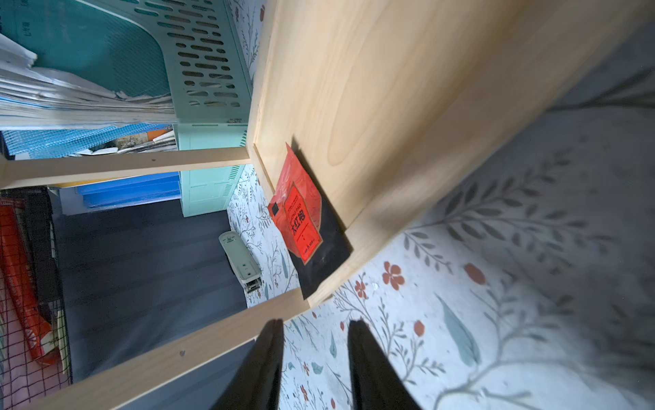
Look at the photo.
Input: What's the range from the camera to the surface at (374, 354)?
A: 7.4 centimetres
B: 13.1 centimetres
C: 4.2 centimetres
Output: A: 7.4 centimetres
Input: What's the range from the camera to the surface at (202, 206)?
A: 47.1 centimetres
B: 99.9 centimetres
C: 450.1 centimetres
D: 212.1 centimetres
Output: A: 47.1 centimetres
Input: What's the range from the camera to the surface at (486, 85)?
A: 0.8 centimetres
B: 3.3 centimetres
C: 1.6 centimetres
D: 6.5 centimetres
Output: D: 6.5 centimetres
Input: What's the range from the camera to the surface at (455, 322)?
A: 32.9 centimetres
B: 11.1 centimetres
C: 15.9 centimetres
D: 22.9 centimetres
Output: B: 11.1 centimetres
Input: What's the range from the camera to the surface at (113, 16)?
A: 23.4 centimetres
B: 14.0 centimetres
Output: A: 23.4 centimetres
